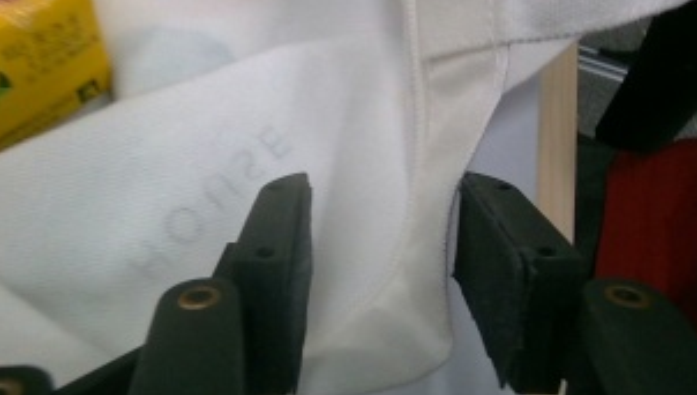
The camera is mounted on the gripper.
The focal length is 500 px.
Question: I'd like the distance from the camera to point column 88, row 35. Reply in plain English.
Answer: In camera coordinates, point column 88, row 35 has a depth of 5.0 inches.

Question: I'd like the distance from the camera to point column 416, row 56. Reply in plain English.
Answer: In camera coordinates, point column 416, row 56 has a depth of 4.6 inches.

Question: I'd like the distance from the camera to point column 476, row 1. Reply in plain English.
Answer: In camera coordinates, point column 476, row 1 has a depth of 4.1 inches.

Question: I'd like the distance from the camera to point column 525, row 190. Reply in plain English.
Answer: In camera coordinates, point column 525, row 190 has a depth of 6.7 inches.

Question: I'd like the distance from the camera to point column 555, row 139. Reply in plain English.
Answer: In camera coordinates, point column 555, row 139 has a depth of 7.8 inches.

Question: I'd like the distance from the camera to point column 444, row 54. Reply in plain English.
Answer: In camera coordinates, point column 444, row 54 has a depth of 4.4 inches.

